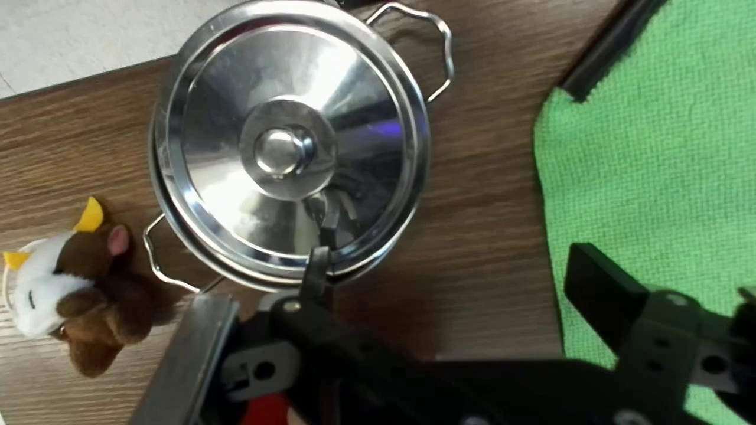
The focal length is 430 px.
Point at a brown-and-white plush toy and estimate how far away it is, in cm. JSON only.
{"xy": [82, 303], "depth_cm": 17.7}
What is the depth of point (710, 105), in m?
0.146
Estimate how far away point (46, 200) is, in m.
0.209
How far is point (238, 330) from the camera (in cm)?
11.1
